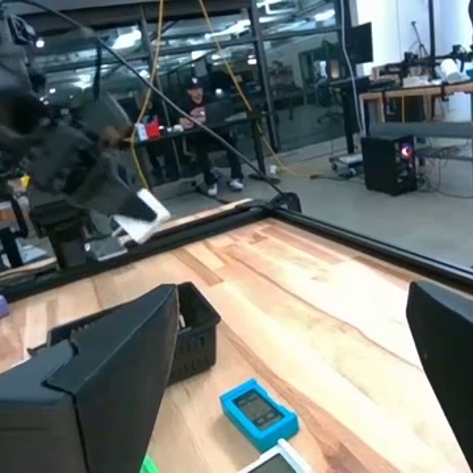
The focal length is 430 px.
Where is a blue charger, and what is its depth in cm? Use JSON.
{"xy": [263, 419], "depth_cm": 32.5}
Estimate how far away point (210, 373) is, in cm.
41.1
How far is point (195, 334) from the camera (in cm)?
38.8
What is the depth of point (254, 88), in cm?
452.4
